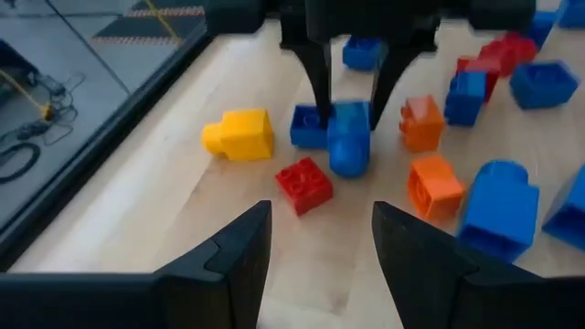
Camera distance of the blue brick at (347,137)? Tell me briefly.
Answer: The blue brick at (347,137) sits about 0.213 m away.
Find the distance between the surface at (348,146) and the camera. Tell me briefly.
Answer: 0.211 m, roughly.
Assess if the surface at (15,94) is at a larger distance from the camera than the surface at (300,255). Write 1 for yes and 0 for no.
Answer: 1
the camera and the surface at (412,198) more than 0.5 m apart? Write 1 for yes and 0 for no.
Answer: 0
